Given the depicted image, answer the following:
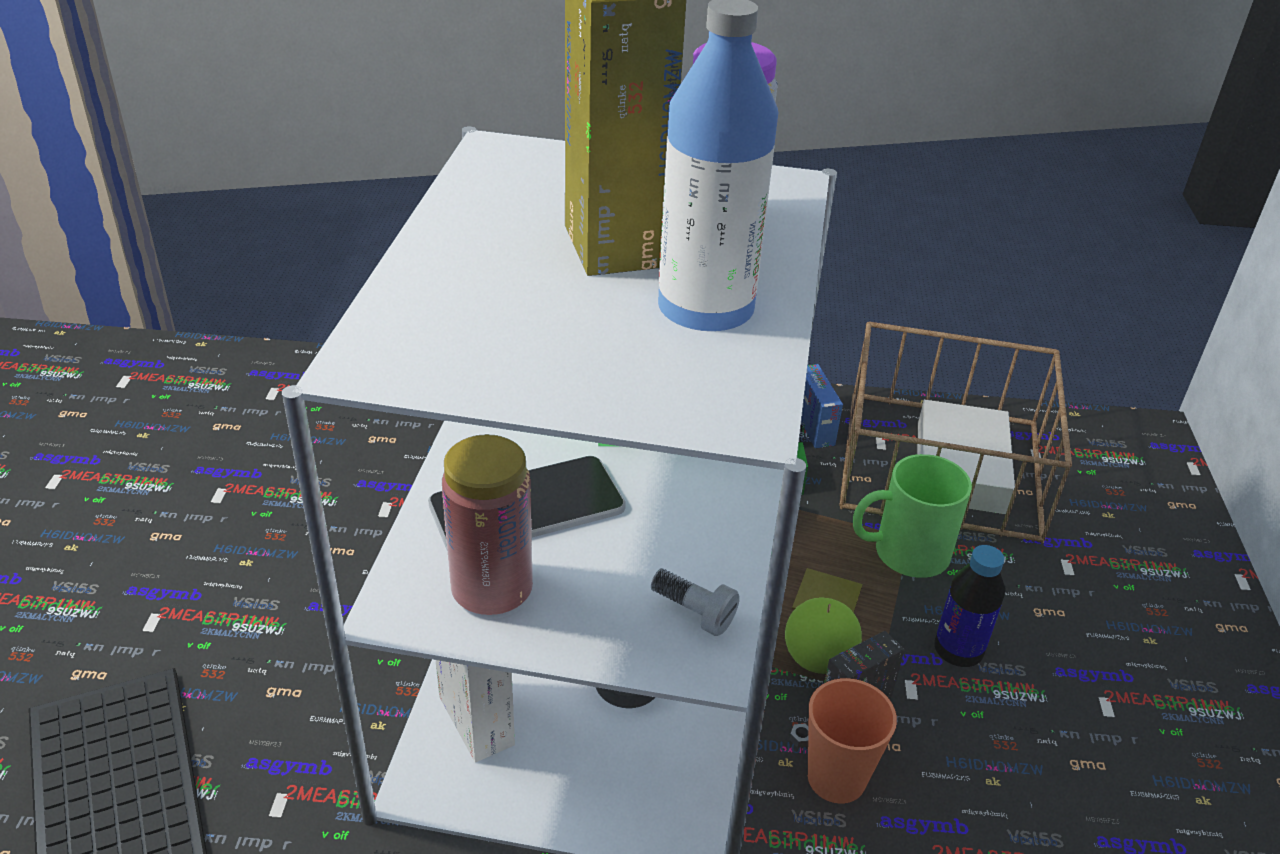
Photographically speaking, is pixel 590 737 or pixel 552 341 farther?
pixel 590 737

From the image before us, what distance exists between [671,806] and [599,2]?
2.241ft

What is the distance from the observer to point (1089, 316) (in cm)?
315.6

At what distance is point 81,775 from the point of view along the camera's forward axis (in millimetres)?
1044

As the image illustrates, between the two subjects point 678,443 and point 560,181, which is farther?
point 560,181

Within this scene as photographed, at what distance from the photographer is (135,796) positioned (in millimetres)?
1030

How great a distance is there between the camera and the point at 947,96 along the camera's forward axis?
385.7 centimetres

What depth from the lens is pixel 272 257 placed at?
3.22 m

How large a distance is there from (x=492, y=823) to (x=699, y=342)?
0.50 meters

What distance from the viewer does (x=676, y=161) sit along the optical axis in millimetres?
750

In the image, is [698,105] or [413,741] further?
[413,741]

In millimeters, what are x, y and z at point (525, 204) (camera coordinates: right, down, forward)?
(-91, -176, 940)

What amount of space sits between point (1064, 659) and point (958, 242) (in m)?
2.40

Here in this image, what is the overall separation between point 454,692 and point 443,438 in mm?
230

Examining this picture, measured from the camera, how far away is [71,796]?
102.7 centimetres

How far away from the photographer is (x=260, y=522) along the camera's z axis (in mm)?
1321

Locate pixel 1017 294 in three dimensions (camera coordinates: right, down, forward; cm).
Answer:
(102.7, -36.0, 322.7)
